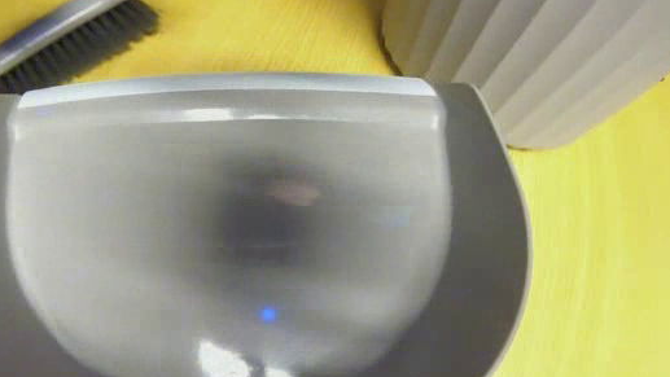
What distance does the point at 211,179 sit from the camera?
0.150 metres

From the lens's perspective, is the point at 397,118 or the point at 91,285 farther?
the point at 397,118

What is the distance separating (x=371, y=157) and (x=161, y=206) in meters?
0.084

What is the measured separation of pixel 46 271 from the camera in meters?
0.120

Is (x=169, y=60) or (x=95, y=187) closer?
(x=95, y=187)

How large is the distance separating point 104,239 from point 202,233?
0.121 ft

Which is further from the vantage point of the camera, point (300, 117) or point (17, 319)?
point (300, 117)

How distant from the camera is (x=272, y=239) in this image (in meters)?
0.149

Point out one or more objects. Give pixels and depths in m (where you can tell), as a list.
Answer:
- ribbed white garbage bin (547, 4)
- grey dustpan (230, 263): 0.142 m

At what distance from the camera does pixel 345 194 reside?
16.0cm

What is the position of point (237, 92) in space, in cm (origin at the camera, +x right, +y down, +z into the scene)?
(-3.6, -4.3, 15.5)

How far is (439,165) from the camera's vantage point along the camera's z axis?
0.560 feet

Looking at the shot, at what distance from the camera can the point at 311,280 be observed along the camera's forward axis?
0.480 ft

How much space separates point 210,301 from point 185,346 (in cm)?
2.0

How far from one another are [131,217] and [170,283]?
3.2cm

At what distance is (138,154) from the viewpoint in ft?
0.475

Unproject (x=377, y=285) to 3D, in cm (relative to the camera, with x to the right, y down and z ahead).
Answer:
(1.7, 4.0, 15.0)

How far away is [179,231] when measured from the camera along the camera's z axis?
0.141 metres
